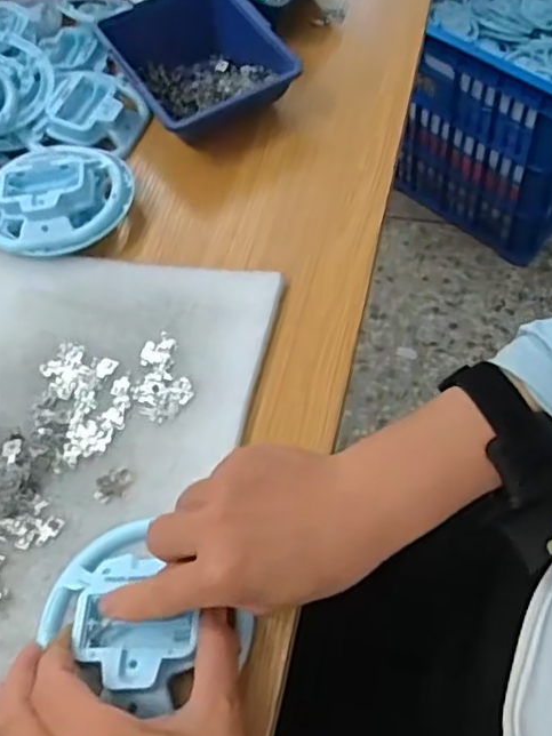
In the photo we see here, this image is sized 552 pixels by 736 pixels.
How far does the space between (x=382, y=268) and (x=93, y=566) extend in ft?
3.442

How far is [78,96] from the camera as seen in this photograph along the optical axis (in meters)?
0.565

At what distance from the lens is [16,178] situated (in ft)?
1.674

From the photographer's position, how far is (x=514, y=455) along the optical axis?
1.056 ft

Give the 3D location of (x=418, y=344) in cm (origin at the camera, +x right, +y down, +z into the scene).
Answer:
(26.3, -4.5, 125.9)

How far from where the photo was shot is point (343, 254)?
1.662 feet

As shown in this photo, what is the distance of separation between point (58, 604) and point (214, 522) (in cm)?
11.8

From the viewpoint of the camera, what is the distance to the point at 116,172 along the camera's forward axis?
52.7cm

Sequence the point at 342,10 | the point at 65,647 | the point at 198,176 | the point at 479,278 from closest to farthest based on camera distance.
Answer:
the point at 65,647, the point at 198,176, the point at 342,10, the point at 479,278

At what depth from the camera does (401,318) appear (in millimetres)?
1289

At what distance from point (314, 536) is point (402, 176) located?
3.964 ft

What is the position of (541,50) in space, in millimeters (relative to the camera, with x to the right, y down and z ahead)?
(558, -668, 1368)

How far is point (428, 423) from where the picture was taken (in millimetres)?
343

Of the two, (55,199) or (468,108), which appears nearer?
(55,199)

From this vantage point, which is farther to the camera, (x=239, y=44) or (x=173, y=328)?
(x=239, y=44)

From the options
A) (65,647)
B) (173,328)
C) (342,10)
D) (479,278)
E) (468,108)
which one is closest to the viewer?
(65,647)

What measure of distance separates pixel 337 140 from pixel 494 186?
767 mm

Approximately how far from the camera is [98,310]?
47.8 cm

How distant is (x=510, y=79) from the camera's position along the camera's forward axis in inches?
40.50

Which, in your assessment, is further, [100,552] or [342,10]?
[342,10]

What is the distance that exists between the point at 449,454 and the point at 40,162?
37.2cm

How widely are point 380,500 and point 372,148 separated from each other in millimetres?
330

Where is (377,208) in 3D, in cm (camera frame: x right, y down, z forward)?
(7.9, -12.4, 52.4)
